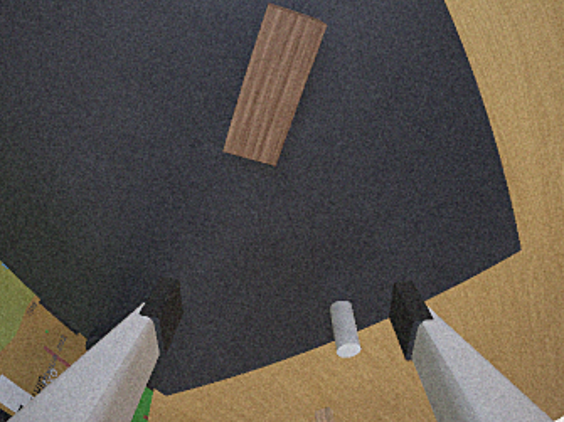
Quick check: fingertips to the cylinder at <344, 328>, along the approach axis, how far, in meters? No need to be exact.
About 0.25 meters.
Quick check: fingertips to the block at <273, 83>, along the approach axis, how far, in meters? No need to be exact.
About 0.17 meters.
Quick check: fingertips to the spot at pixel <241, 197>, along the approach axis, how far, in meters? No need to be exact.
About 0.25 meters.
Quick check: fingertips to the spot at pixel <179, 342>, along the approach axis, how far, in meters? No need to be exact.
About 0.31 meters.
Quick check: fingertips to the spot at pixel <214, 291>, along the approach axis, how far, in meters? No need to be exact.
About 0.28 meters.
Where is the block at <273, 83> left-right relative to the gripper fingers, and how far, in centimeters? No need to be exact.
1 centimeter left.
